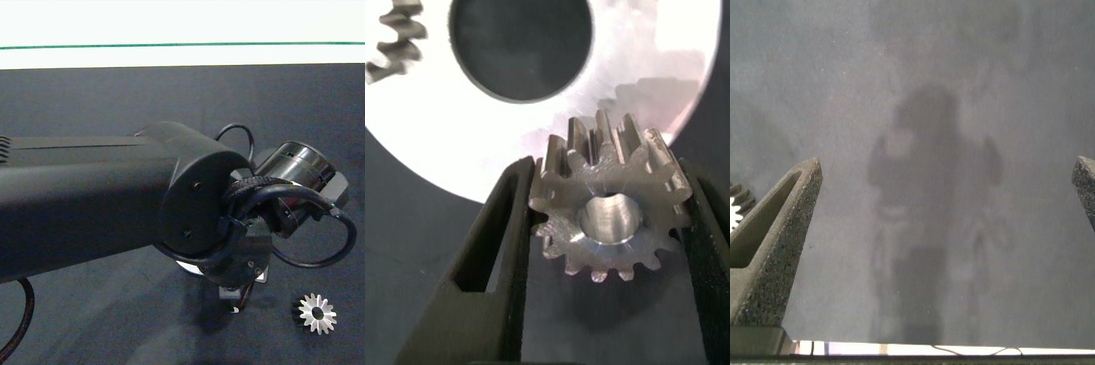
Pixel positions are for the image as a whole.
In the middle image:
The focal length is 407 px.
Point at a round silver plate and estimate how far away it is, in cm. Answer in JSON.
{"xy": [671, 62], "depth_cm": 14.8}
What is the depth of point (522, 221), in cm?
9.4
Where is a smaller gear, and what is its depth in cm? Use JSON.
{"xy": [610, 210], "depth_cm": 11.1}
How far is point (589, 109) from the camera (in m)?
0.154
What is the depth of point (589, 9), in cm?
14.3
